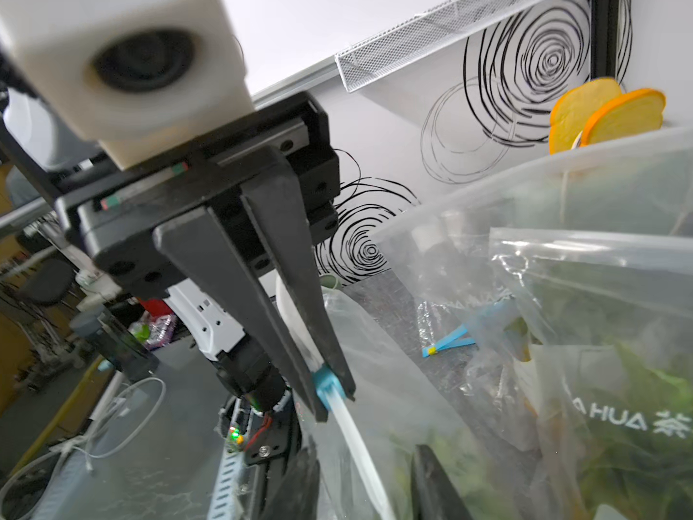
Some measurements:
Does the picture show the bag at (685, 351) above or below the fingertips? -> Above.
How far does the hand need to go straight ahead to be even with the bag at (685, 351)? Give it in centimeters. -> 4.7cm.
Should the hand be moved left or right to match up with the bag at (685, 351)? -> Right.
